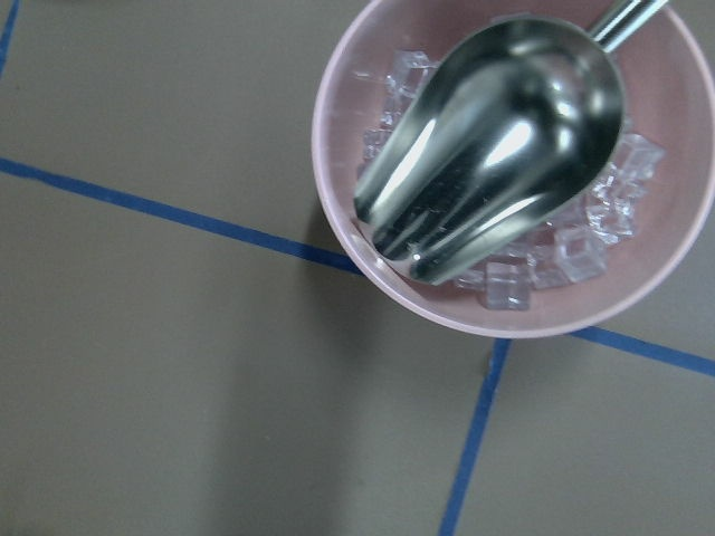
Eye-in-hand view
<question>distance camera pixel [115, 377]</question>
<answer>Approximately 0.360 metres.</answer>
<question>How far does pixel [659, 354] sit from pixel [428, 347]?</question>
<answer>That's roughly 0.151 metres.</answer>
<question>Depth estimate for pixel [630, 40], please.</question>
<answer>Roughly 0.284 metres from the viewpoint.</answer>
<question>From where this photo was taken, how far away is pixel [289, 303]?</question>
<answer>Its depth is about 0.356 metres.</answer>
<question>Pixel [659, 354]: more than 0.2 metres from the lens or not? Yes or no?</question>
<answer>Yes</answer>
